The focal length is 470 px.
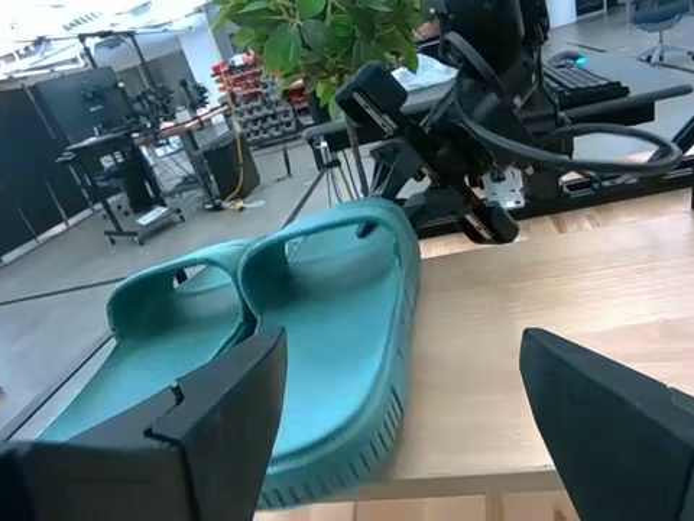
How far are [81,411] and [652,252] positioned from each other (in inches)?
13.03

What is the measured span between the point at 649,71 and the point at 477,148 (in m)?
0.899

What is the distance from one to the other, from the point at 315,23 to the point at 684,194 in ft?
1.756

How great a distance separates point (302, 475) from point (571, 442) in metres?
0.112

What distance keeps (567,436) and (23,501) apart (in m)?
0.083

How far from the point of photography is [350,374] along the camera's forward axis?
20.6 cm

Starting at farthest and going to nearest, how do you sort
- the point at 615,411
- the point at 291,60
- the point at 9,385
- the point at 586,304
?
the point at 9,385 → the point at 291,60 → the point at 586,304 → the point at 615,411

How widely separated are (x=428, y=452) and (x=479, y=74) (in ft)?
0.896

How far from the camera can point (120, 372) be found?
0.885 ft

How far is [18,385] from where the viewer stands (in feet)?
8.032

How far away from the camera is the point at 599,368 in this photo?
3.17 inches

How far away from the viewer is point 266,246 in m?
0.294

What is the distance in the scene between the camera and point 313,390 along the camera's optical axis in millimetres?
203

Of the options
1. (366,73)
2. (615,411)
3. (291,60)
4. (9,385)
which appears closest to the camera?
(615,411)

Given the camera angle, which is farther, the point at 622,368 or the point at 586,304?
the point at 586,304

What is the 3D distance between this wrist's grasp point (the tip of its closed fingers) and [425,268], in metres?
0.228

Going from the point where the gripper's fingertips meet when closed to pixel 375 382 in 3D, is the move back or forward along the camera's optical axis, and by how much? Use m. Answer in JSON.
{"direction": "forward", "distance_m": 0.083}

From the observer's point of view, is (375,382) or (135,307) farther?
(135,307)

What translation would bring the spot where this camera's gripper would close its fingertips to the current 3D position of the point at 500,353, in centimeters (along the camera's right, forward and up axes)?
(6.3, 12.2, -2.7)

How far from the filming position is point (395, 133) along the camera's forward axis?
0.356 m

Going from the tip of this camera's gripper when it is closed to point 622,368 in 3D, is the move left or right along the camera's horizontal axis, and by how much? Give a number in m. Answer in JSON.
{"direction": "right", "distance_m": 0.035}

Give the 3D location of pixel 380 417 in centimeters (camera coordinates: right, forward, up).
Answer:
(1.3, 18.3, -6.1)

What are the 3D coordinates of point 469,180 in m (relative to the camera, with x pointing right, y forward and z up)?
(0.098, 0.371, 0.064)

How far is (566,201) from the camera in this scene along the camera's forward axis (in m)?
0.663

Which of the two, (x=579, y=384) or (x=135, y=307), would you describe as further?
(x=135, y=307)

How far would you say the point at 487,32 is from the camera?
34.0 centimetres

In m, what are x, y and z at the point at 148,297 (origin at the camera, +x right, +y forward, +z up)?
(-0.129, 0.307, -0.024)
